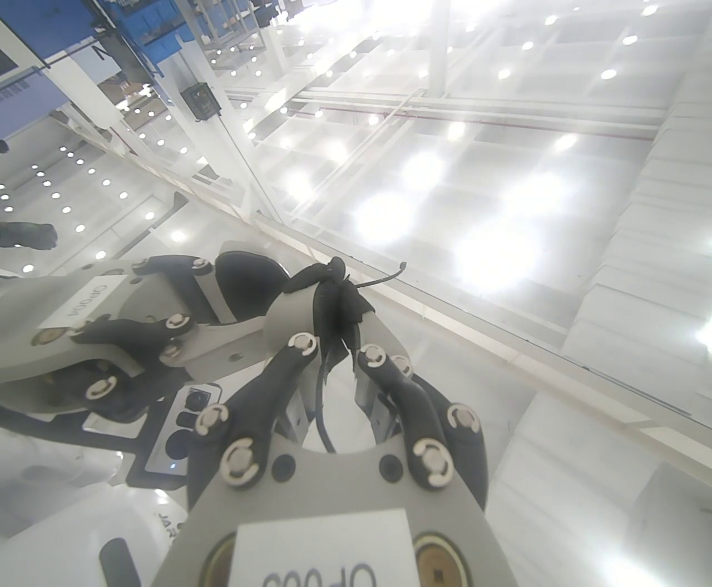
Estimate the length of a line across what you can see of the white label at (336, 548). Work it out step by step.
True size ~ 3.6 cm
Edge pixels: (235, 548), (413, 548)
Size in the image = 413 - 235 = 178 px
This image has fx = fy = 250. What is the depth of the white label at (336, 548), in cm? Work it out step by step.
Depth = focal length * true size / size in the image = 250 * 3.6 / 178 = 5.1 cm
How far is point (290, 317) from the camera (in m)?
0.12
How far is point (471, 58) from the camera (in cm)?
425.9
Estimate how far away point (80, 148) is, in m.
6.01
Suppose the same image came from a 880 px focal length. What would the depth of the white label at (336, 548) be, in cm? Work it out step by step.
Depth = focal length * true size / size in the image = 880 * 3.6 / 178 = 17.8 cm
